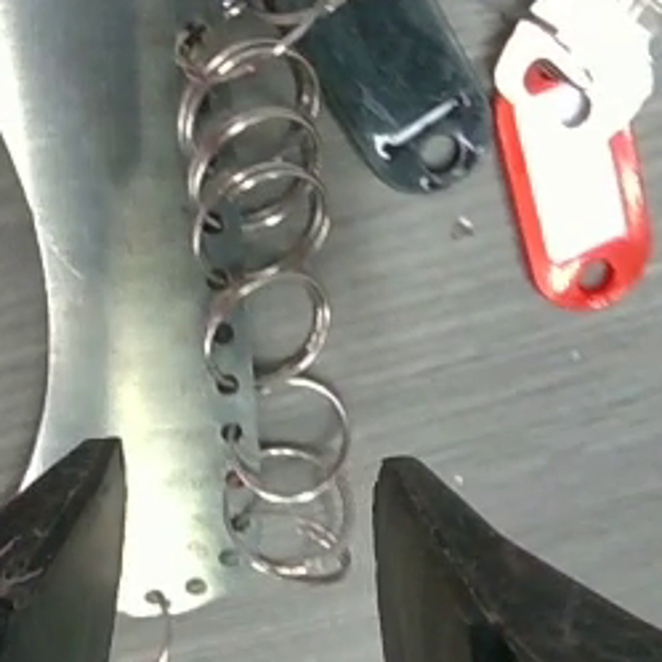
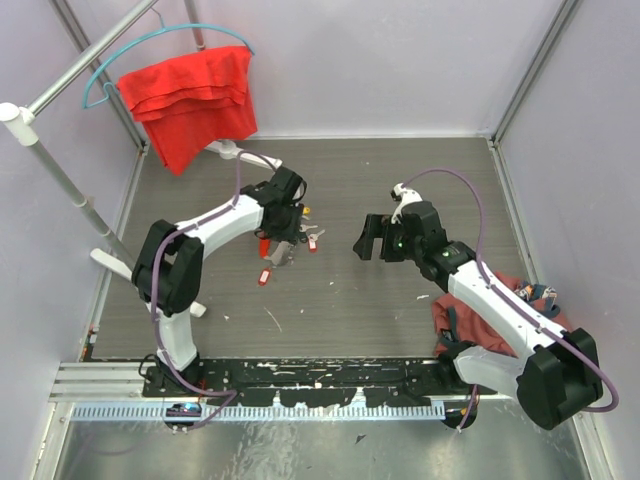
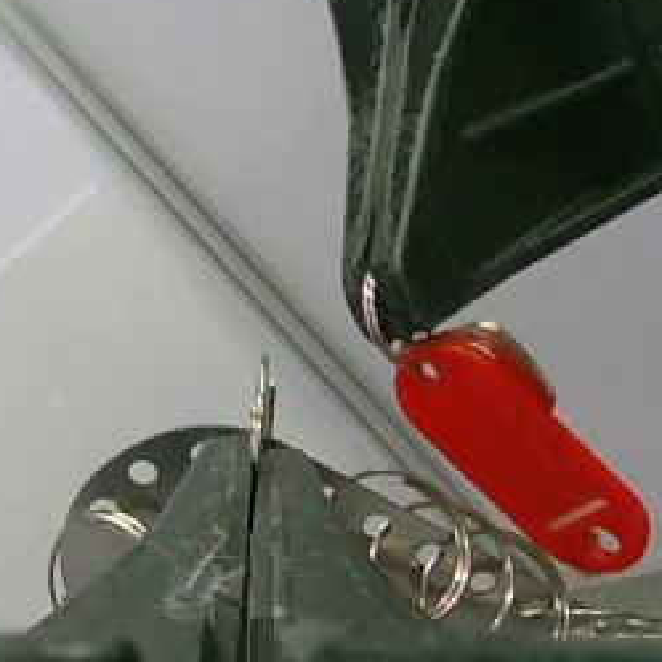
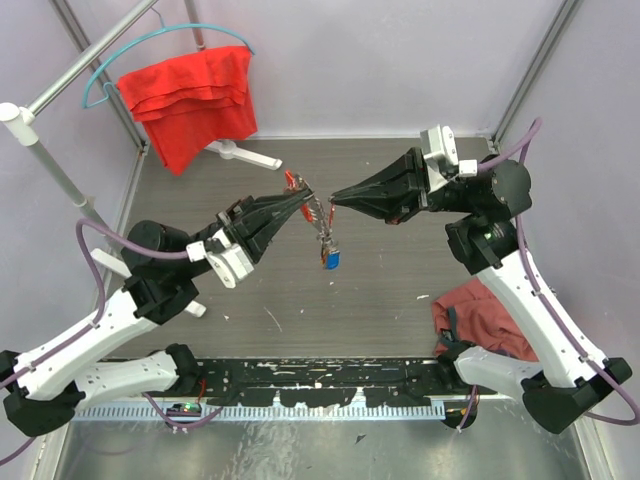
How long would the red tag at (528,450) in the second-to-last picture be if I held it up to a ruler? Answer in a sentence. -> The physical length of the red tag at (528,450) in the second-to-last picture comes to roughly 2.0 inches.
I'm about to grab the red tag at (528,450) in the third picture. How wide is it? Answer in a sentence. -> Edge to edge, the red tag at (528,450) in the third picture spans 0.7 inches.
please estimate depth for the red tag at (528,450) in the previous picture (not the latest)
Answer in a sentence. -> Along the camera's viewing axis, the red tag at (528,450) in the previous picture (not the latest) is 6.5 inches out.
